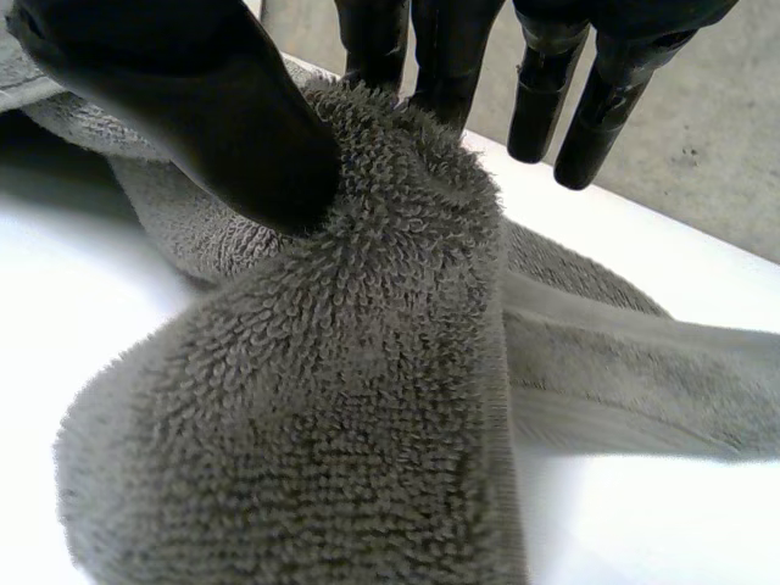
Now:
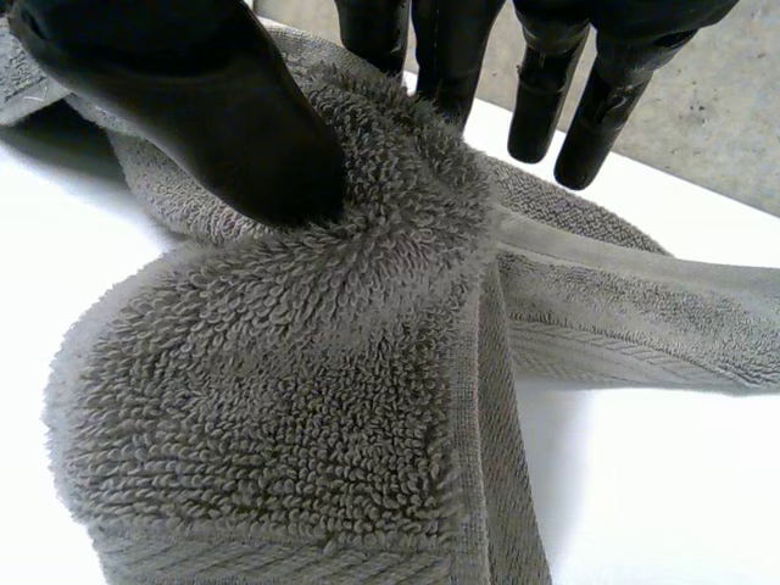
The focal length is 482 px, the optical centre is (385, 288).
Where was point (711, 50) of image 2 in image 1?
[703, 97]
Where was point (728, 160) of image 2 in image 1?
[719, 203]
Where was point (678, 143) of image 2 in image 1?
[670, 184]
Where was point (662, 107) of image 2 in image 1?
[655, 149]
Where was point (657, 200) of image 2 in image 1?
[650, 242]
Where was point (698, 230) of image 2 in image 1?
[691, 274]
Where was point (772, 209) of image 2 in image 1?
[762, 252]
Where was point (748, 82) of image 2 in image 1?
[739, 129]
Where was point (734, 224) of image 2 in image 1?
[725, 268]
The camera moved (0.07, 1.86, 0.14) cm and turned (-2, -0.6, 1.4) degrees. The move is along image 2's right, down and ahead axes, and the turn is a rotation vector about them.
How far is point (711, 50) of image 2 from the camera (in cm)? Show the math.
Same point in image 1: (703, 97)
Lens distortion: small
Corrected for the turn = (703, 97) rotated by (2, 0.6, -1.4) degrees = (710, 68)
Disparity in y = 68 - 50 = 18 px
Pixels from centre = 68 - 288 = -220 px
Depth = (focal length × move down - pixels from centre × move ahead) / disparity = (482 × 1.86 - (-220) × 0.14) / 18 = (896.52 - (-30.8)) / 18 = 927.32 / 18 = 51.5 cm
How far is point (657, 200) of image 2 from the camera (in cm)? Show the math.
Same point in image 1: (650, 242)
Lens distortion: small
Corrected for the turn = (650, 242) rotated by (2, 0.6, -1.4) degrees = (656, 218)
Disparity in y = 218 - 200 = 18 px
Pixels from centre = 218 - 288 = -70 px
Depth = (focal length × move down - pixels from centre × move ahead) / disparity = (482 × 1.86 - (-70) × 0.14) / 18 = (896.52 - (-9.8)) / 18 = 906.32 / 18 = 50.4 cm
